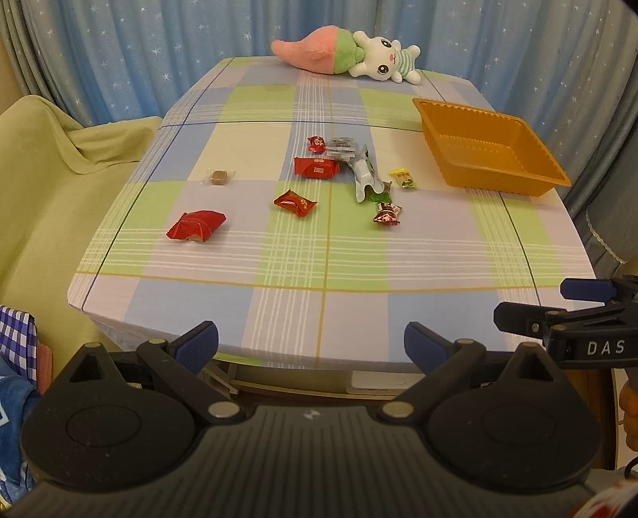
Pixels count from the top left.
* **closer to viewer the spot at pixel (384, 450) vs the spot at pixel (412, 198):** the spot at pixel (384, 450)
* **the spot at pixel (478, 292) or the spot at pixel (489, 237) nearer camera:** the spot at pixel (478, 292)
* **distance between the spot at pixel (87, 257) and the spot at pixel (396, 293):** 42.5 centimetres
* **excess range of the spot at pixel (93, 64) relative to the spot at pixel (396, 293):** 43.1 centimetres
